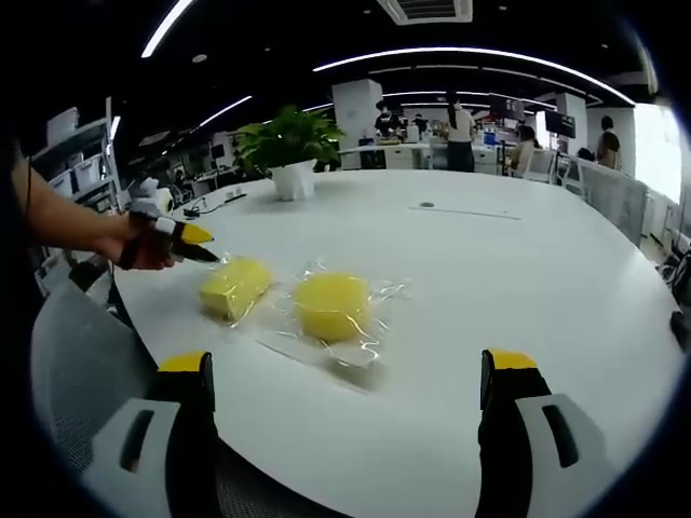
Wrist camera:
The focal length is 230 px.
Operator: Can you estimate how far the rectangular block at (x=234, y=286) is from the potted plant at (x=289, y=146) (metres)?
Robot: 0.544 m.
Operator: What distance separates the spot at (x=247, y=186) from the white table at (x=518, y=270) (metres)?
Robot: 1.452 m.
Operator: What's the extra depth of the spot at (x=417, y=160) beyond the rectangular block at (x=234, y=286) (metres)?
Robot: 2.696 m.
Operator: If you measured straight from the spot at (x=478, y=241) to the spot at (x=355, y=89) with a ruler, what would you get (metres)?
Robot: 5.650 m.
